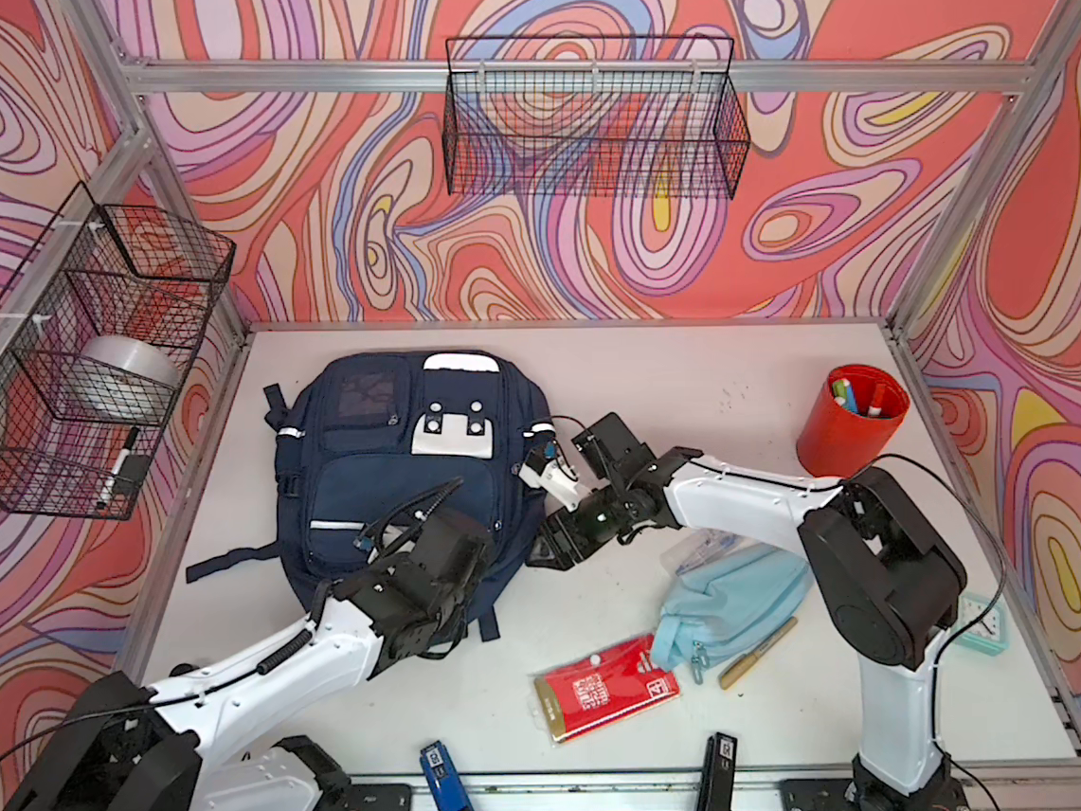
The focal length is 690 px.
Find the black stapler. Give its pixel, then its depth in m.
(714, 789), 0.744 m
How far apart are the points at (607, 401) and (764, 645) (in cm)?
43.6
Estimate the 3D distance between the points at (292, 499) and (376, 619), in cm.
41.2
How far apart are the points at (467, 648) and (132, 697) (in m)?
0.48
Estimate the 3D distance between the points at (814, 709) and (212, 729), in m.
0.69
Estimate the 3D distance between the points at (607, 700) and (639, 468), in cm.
28.7
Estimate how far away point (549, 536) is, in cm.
83.6
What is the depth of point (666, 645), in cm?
82.2
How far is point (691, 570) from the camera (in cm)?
92.5
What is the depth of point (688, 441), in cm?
107.4
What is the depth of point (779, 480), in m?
0.61
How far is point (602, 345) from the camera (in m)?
1.28
